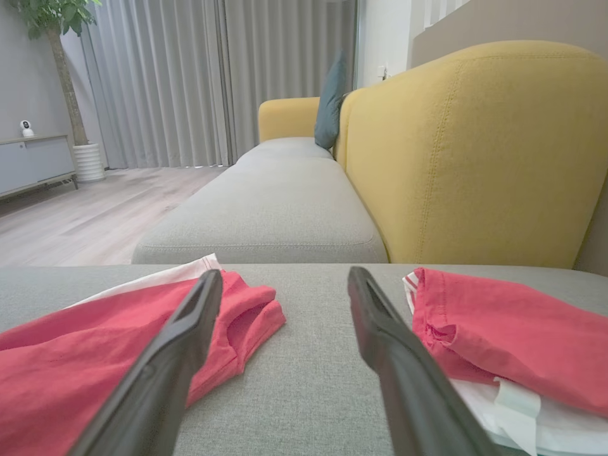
camera-to-pixel (432,139) distance ... 530 mm
camera-to-pixel (392,36) distance ... 1978 mm
camera-to-pixel (465,16) distance ... 1084 mm
camera-to-pixel (543,410) distance ... 201 mm
camera-to-pixel (503,251) distance ... 557 mm
camera-to-pixel (586,136) distance ... 495 mm
pixel (392,36) / pixel (543,410) distance ... 2210 mm
pixel (69,353) distance to camera ... 213 mm
